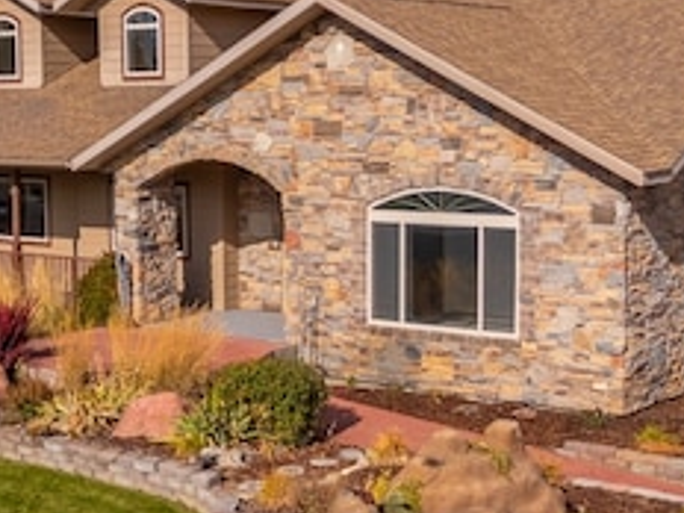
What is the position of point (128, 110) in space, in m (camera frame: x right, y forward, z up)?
(-3.43, 25.11, 2.33)

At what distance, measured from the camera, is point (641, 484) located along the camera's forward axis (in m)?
15.3

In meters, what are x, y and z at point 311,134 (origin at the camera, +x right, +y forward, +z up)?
(-0.39, 19.58, 1.52)

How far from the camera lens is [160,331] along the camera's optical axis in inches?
695

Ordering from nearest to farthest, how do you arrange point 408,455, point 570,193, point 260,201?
point 408,455 < point 570,193 < point 260,201

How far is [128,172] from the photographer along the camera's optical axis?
71.9 feet

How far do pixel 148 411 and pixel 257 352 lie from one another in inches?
163

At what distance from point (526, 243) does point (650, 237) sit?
1.39m

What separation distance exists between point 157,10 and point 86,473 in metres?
11.1

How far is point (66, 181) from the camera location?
2611 cm

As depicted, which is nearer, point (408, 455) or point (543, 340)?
point (408, 455)

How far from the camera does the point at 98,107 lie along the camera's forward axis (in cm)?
2563

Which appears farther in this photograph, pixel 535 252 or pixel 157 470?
pixel 535 252

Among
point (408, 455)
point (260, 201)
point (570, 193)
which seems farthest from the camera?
point (260, 201)

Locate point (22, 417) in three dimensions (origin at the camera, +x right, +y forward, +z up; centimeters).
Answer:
(-355, 1713, -178)

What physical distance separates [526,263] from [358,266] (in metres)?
2.38

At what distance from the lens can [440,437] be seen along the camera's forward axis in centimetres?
1281

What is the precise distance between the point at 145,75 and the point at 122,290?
4.71m

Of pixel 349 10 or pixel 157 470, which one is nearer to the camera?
pixel 157 470

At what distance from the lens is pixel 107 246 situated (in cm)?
2561

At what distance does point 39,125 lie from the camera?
1018 inches

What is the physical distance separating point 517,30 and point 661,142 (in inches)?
147

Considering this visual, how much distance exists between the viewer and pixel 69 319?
2170 cm
